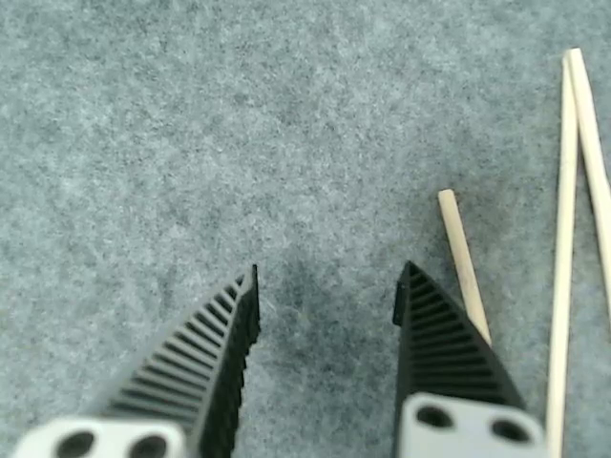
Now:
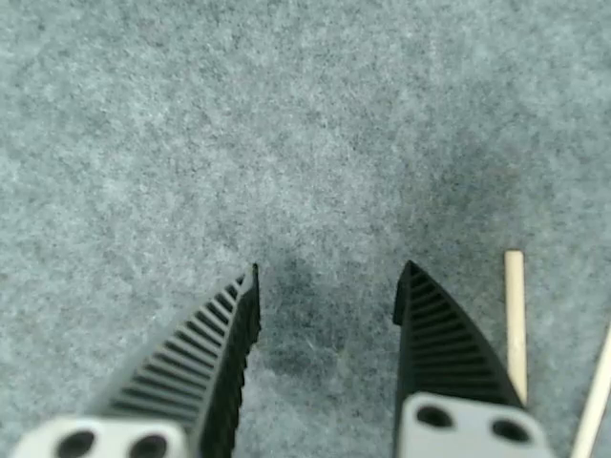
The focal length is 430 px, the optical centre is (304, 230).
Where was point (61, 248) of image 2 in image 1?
[28, 246]
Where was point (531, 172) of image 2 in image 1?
[446, 121]
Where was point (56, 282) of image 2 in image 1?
[26, 278]
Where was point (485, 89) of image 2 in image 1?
[390, 56]
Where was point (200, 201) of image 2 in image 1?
[150, 187]
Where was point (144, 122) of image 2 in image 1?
[92, 125]
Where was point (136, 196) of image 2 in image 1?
[90, 189]
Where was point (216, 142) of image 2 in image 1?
[157, 133]
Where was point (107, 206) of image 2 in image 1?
[65, 202]
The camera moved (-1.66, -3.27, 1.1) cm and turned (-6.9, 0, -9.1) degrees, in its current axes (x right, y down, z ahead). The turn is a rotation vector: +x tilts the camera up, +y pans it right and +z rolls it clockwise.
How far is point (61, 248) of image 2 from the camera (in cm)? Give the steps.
Same point in image 1: (28, 246)
Lens distortion: small
Without the rotation = (28, 246) rotated by (6.9, 0, 9.1) degrees = (31, 150)
Shift in y = 150 − 248 = -98 px
Pixels from centre = 150 − 230 = -80 px
Depth = (focal length × move down − pixels from centre × move ahead) / shift = (430 × (-3.27) − (-80) × 1.1) / (-98) = (-1406.1 − (-88)) / (-98) = -1318.1 / (-98) = 13.4 cm
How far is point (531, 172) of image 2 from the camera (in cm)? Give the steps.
Same point in image 1: (446, 121)
Lens distortion: small
Without the rotation = (446, 121) rotated by (6.9, 0, 9.1) degrees = (471, 89)
Shift in y = 89 − 172 = -83 px
Pixels from centre = 89 − 230 = -141 px
Depth = (focal length × move down − pixels from centre × move ahead) / shift = (430 × (-3.27) − (-141) × 1.1) / (-83) = (-1406.1 − (-155.1)) / (-83) = -1251 / (-83) = 15.1 cm
